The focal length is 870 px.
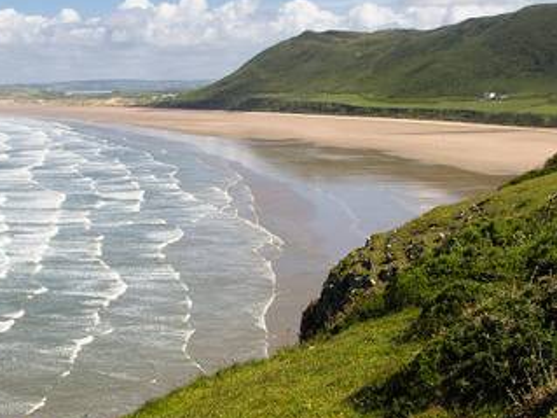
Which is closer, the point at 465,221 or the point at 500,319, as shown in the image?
the point at 500,319

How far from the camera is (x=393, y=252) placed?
27.0 meters

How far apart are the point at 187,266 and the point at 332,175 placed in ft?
129

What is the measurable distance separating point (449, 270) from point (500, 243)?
2.35 m

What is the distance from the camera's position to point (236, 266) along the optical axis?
42844 millimetres

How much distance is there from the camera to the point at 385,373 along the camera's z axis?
16.5 metres

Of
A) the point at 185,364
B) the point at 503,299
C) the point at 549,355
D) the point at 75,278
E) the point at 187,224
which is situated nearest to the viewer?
the point at 549,355

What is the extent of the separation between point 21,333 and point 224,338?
7659 millimetres

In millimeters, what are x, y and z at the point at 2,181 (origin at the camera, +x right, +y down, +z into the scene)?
(-24918, -2558, 76761)

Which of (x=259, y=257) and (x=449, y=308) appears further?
(x=259, y=257)

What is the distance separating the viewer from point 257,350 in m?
29.8

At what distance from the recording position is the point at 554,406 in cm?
1142

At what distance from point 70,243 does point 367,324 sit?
30076mm

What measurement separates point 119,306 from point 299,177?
151ft

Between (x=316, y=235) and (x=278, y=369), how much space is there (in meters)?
32.3

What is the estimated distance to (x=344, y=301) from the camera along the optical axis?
2503 cm

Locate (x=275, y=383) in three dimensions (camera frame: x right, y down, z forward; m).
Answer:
(-0.08, 3.60, 17.95)

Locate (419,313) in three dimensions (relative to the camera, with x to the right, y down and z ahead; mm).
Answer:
(3140, 2376, 20136)

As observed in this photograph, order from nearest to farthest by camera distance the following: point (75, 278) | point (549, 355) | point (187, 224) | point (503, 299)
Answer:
1. point (549, 355)
2. point (503, 299)
3. point (75, 278)
4. point (187, 224)

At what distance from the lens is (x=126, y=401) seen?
25.2 m

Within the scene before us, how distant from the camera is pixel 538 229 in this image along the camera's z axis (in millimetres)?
23564

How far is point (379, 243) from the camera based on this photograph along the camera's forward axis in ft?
94.3

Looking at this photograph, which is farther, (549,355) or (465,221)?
(465,221)
